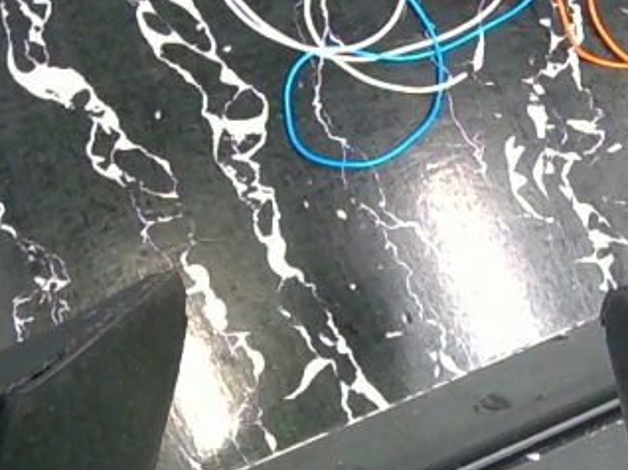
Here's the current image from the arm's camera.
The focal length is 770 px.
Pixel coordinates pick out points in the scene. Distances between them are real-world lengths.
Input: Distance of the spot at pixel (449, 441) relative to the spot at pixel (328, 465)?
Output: Looks like 5.3 cm.
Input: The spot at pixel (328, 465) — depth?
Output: 33.0 cm or so.
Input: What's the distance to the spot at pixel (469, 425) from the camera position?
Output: I'd estimate 33.3 cm.
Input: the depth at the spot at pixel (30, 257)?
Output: Roughly 32.4 cm from the viewpoint.
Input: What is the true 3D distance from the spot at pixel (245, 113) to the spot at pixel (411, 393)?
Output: My estimate is 13.5 cm.
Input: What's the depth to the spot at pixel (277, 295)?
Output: The spot at pixel (277, 295) sits about 32.1 cm away.
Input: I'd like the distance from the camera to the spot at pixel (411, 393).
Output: Estimated at 32.0 cm.
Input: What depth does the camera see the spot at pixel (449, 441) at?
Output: I'd say 33.4 cm.
